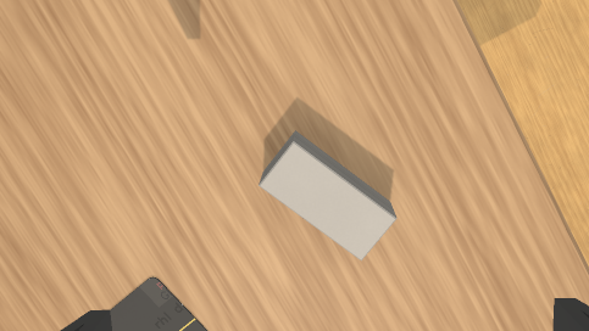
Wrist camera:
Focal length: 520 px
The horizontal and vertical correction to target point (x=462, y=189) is 2.1 inches to the right and 0.0 inches up.
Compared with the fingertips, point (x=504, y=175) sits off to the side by 2.7 inches to the right.
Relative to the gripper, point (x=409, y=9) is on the right.
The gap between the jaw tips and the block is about 2.9 inches.
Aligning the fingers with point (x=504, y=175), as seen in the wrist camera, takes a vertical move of 0.2 inches up.
